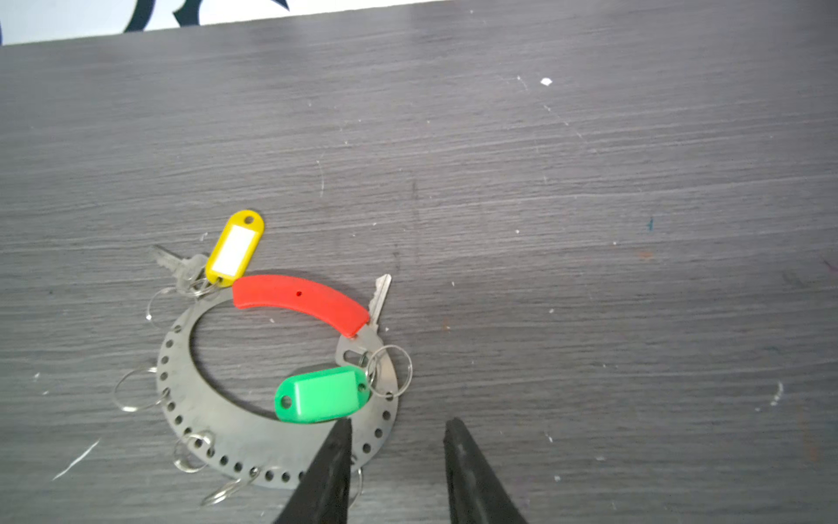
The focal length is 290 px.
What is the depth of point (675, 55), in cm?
22.2
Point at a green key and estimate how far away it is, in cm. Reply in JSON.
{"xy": [321, 395], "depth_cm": 14.9}
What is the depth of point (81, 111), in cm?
24.9
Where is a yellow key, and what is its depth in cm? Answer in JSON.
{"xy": [242, 232], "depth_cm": 18.5}
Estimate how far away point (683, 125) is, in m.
0.197
